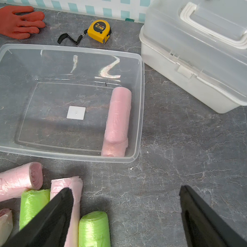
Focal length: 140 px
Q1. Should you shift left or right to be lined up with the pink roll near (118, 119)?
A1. left

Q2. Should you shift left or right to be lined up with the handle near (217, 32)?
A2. right

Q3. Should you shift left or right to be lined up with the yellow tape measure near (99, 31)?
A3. left

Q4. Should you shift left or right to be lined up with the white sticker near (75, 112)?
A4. left

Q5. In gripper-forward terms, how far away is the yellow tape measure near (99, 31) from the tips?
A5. Close to 39.1 cm.

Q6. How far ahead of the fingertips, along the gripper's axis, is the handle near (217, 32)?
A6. Estimated 22.6 cm.

